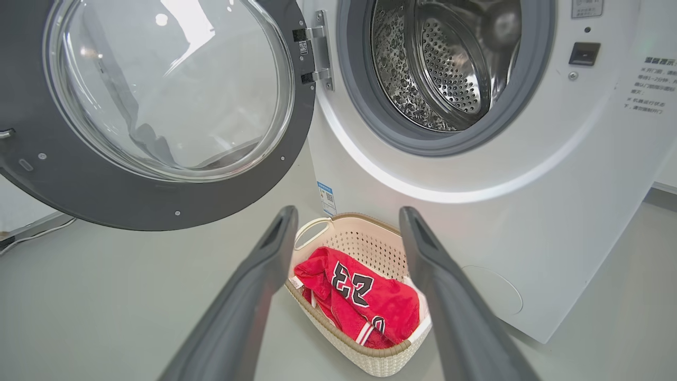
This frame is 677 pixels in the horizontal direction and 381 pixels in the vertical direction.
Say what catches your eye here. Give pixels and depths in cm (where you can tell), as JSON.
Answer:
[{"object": "bulging glass", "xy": [169, 84]}, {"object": "drum", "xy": [439, 69], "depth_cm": 65.8}, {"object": "gasket", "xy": [364, 106], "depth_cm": 46.8}]

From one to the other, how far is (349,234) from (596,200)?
1.312 ft

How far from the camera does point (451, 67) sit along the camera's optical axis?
641 mm

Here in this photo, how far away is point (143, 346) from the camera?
0.52 metres

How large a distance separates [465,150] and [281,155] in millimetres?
317

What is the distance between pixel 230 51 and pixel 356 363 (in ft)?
1.72

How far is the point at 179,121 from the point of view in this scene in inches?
14.34

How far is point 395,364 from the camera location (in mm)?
385

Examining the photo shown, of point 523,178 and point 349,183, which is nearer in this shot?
point 523,178

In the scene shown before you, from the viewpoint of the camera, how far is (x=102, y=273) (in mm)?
705

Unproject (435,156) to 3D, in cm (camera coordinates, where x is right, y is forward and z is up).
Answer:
(15.6, 41.6, 8.6)

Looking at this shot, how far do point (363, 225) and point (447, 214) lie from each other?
18.0cm

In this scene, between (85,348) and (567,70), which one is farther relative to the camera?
(85,348)

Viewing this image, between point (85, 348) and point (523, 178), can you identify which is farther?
point (85, 348)

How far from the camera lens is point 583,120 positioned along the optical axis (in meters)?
0.26

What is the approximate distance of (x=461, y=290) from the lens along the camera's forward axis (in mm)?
65

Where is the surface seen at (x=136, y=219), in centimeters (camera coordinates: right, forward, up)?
(-24.8, 31.6, -1.2)

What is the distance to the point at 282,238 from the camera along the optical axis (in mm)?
89
